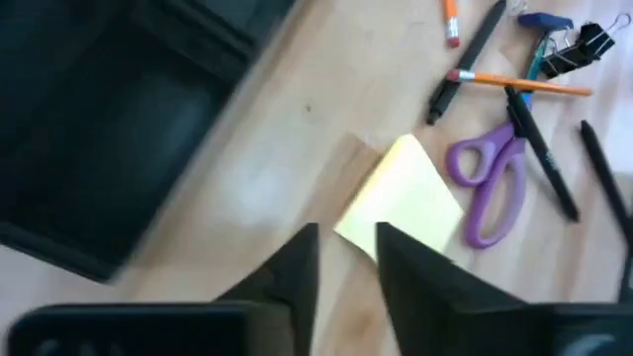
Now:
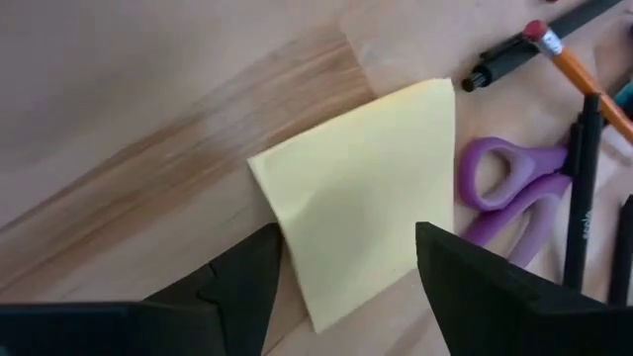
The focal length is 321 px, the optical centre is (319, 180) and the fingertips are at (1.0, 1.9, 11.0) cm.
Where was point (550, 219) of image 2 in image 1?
[523, 169]
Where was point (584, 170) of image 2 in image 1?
[529, 131]
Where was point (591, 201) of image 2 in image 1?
[546, 146]
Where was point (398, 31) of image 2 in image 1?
[377, 116]
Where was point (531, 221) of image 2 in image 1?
[513, 175]
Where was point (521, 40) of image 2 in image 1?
[447, 81]
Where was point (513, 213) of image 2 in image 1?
[495, 178]
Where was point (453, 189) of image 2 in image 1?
[447, 187]
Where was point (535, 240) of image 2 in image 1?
[520, 188]
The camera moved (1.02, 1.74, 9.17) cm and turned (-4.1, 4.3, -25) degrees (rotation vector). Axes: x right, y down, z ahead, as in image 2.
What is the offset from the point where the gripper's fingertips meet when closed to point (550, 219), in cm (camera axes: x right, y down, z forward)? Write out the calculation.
Match in image 1: (523, 169)
Lens distortion: small
Without the rotation = (523, 169) rotated by (4.1, -4.3, 25) degrees = (482, 226)
Parallax in x = 482 - 550 = -68 px
Pixels from centre = 482 - 319 = 163 px
Depth = (focal length * move right - pixels from centre * move ahead) / parallax = (321 * 1.02 - 163 * 9.17) / (-68) = (327.42 - 1494.71) / (-68) = -1167.29 / (-68) = 17.2 cm
Right of the camera: about 12.6 cm
Down from the camera: about 2.1 cm
From the fingertips = (right, down, depth) - fingertips = (12.6, 2.1, 17.2) - (1.0, 1.9, 11.0) = (11.6, 0.2, 6.2) cm
Between the fingers? no
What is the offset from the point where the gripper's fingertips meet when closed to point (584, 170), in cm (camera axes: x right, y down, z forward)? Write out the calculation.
Match in image 1: (529, 131)
Lens distortion: small
Without the rotation = (529, 131) rotated by (4.1, -4.3, 25) degrees = (503, 196)
Parallax in x = 503 - 584 = -81 px
Pixels from centre = 503 - 319 = 184 px
Depth = (focal length * move right - pixels from centre * move ahead) / parallax = (321 * 1.02 - 184 * 9.17) / (-81) = (327.42 - 1687.28) / (-81) = -1359.86 / (-81) = 16.8 cm
Right of the camera = (x - centre x) * depth / focal length = (584 - 319) * 16.8 / 321 = 13.9 cm
Down from the camera = (y - centre y) * depth / focal length = (170 - 180) * 16.8 / 321 = -0.5 cm
From the fingertips = (right, down, depth) - fingertips = (13.9, -0.5, 16.8) - (1.0, 1.9, 11.0) = (12.9, -2.4, 5.8) cm
Between the fingers? no
